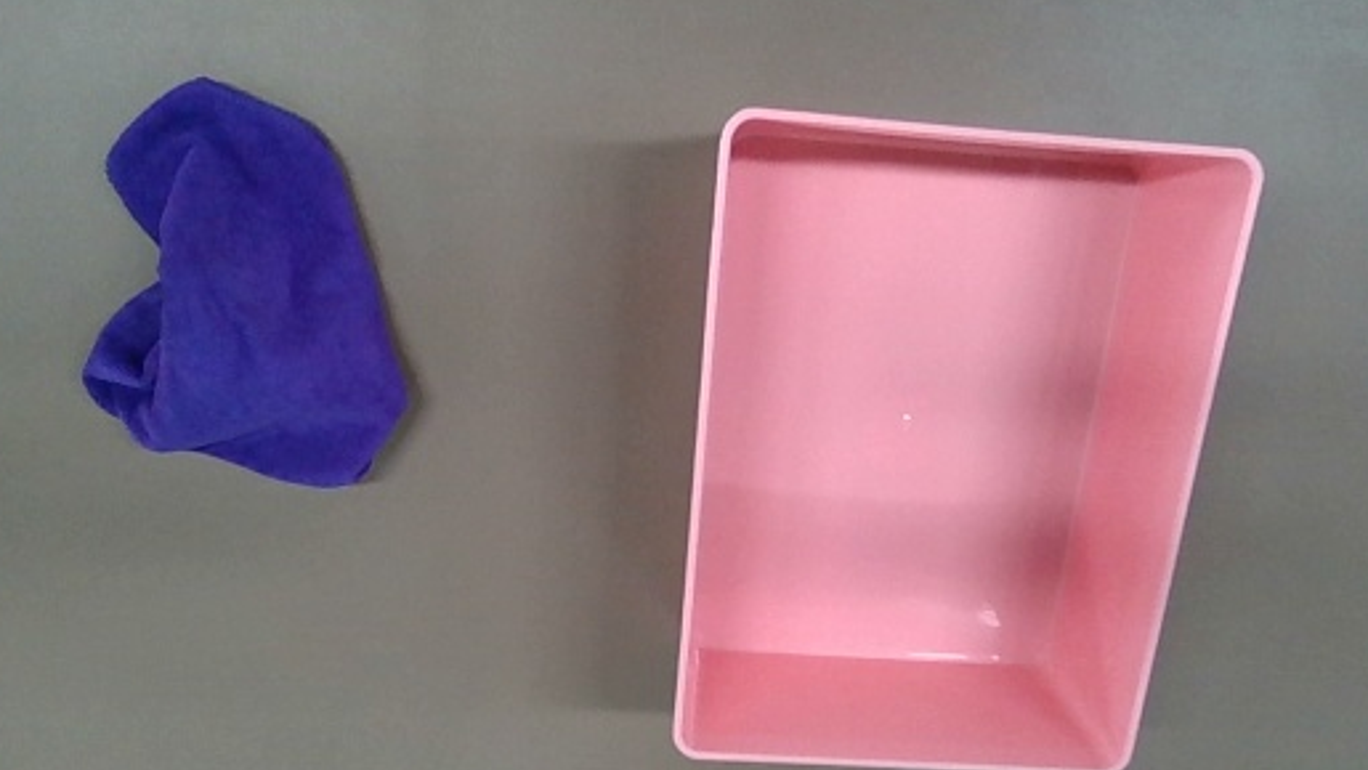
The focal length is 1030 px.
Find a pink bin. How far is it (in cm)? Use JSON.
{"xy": [968, 322], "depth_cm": 56.3}
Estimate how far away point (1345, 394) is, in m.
0.581
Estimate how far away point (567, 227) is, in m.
0.546
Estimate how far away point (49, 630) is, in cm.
60.7
